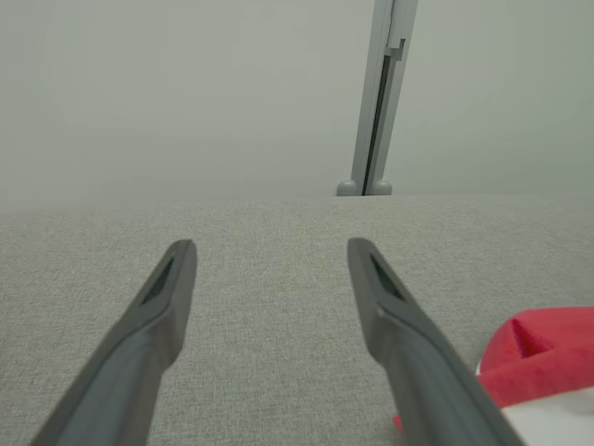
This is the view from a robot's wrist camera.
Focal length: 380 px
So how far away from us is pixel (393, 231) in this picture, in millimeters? About 369 mm
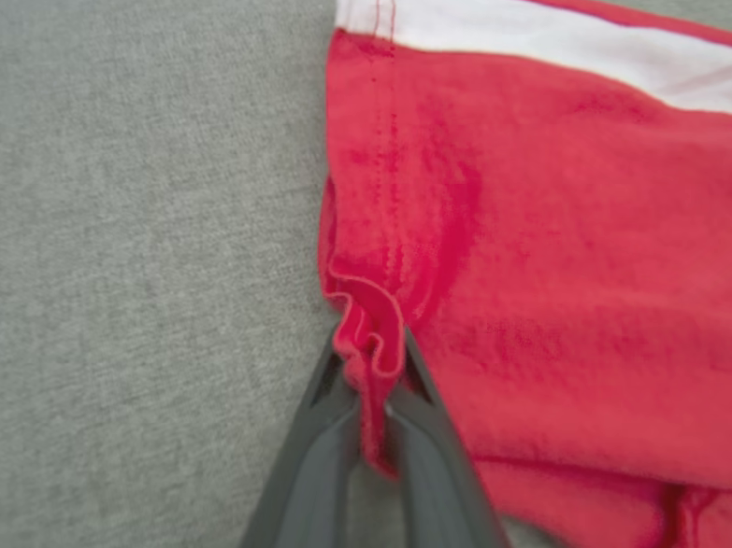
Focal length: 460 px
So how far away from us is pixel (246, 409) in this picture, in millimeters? About 92 mm
